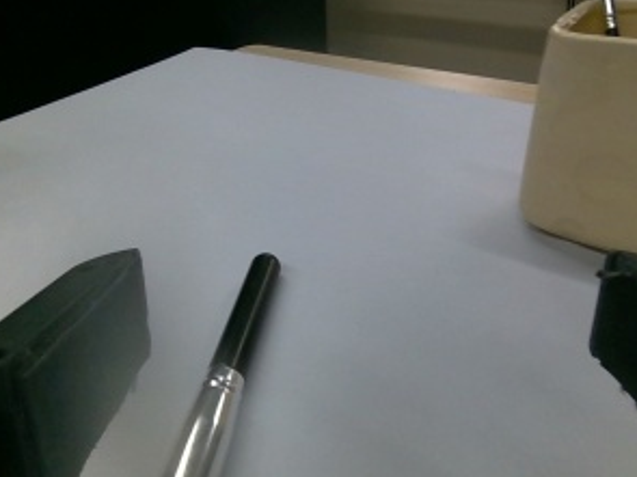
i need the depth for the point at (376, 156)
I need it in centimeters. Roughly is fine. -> ~36 centimeters
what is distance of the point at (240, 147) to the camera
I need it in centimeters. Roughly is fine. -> ~39 centimeters
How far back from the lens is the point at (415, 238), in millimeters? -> ~273 millimeters
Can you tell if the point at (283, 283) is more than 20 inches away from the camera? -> No
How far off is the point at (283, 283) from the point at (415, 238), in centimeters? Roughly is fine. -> ~8 centimeters
